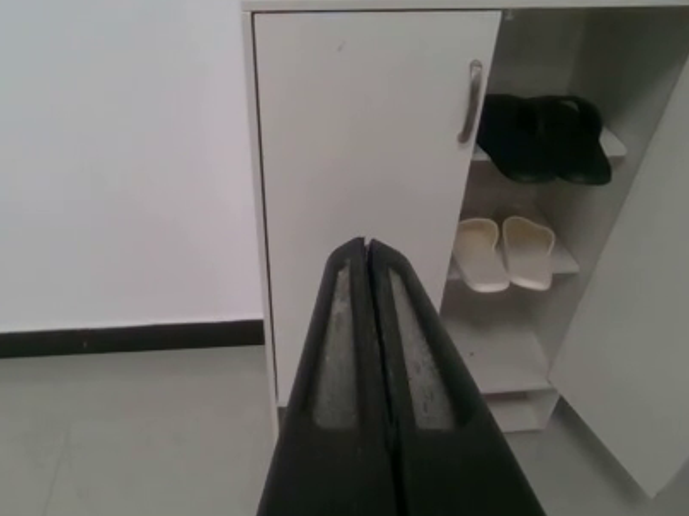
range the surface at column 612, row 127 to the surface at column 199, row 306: 30.8in
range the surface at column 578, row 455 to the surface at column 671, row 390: 14.1in
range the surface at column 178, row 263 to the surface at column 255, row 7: 24.4in
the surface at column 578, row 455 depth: 40.3in
